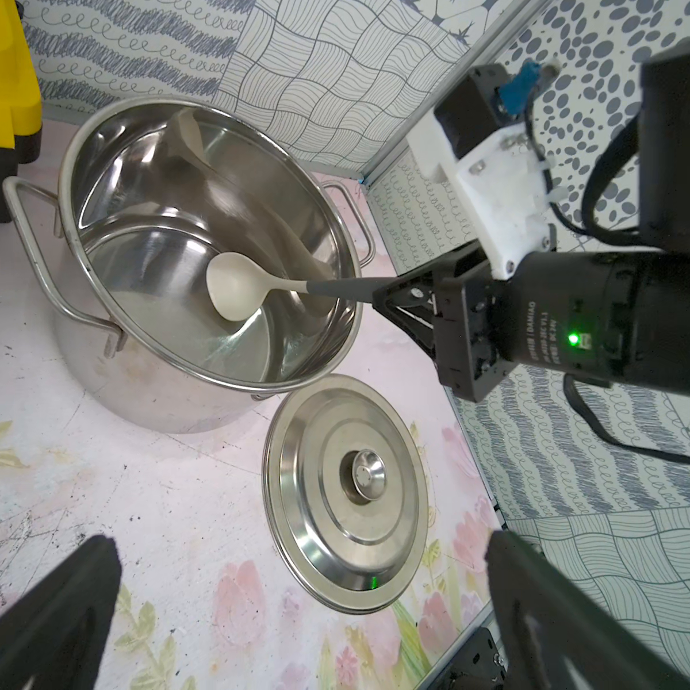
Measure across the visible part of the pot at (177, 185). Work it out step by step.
True span ~ 24.6 cm
Edges: (125, 101), (265, 397)
Span in the image = sqrt((265 - 125)**2 + (397 - 101)**2) = 327 px
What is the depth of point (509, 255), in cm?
19.3
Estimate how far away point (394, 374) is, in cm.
62.9
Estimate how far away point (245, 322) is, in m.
0.498
